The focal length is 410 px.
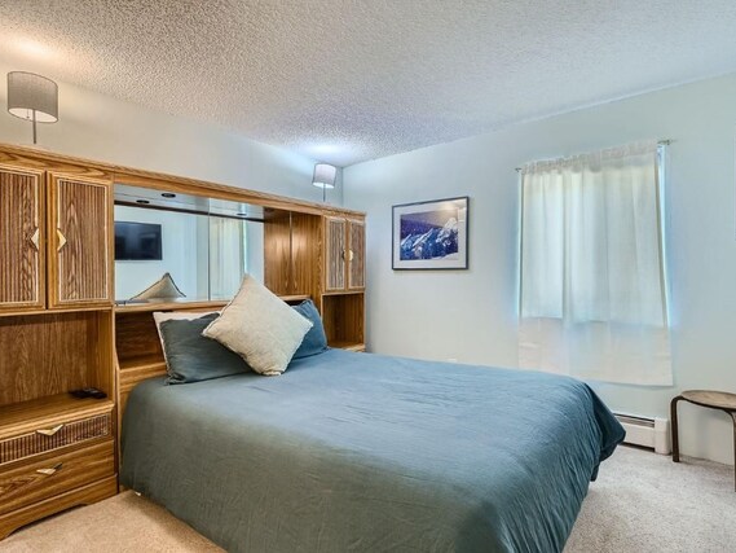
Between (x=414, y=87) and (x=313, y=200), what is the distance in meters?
1.88

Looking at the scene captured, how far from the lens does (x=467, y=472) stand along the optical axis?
1248 millimetres

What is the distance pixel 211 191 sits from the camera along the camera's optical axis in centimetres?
281

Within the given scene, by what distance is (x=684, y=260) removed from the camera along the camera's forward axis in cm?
286

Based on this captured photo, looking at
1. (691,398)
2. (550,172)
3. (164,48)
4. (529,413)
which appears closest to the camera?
(529,413)

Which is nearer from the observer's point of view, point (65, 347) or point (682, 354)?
point (65, 347)

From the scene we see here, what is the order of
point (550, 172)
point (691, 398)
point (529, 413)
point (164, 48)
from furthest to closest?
1. point (550, 172)
2. point (691, 398)
3. point (164, 48)
4. point (529, 413)

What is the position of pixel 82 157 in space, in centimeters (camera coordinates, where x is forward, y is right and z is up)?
(233, -167, 69)

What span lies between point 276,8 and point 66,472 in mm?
2528

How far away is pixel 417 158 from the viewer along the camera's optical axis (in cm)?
412

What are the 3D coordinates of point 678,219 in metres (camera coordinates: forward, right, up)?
(2.89, 2.11, 0.39)

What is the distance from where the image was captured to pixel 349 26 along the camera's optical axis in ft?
6.72

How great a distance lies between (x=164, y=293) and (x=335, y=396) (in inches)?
62.7

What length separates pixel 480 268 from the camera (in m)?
3.73

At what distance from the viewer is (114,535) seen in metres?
1.92

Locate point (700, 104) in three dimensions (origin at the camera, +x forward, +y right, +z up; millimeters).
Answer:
(2804, 2186, 1134)

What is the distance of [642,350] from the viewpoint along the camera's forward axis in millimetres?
2973

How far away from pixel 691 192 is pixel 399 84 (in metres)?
2.08

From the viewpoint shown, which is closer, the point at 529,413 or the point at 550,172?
the point at 529,413

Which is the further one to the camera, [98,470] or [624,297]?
[624,297]

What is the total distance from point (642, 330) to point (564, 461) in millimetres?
1768

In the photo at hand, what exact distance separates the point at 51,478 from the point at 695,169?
4.24 meters

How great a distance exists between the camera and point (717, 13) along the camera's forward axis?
2046mm
